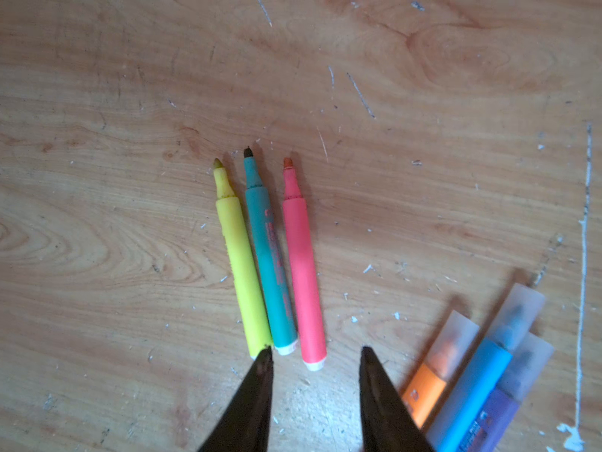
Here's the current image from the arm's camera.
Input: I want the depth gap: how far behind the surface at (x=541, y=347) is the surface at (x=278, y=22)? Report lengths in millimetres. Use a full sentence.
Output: Depth-wise, the surface at (x=278, y=22) exceeds the surface at (x=541, y=347) by 32 mm.
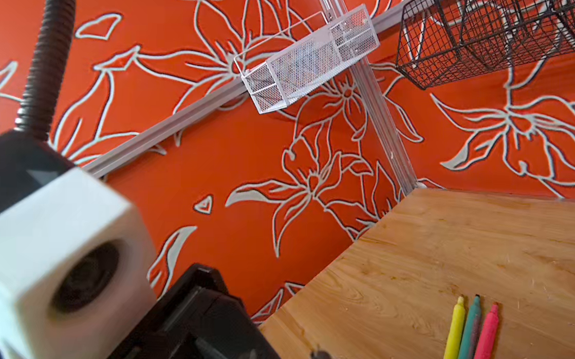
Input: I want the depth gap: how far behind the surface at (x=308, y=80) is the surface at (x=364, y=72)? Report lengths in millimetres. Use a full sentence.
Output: Depth-wise, the surface at (x=364, y=72) exceeds the surface at (x=308, y=80) by 189 mm.
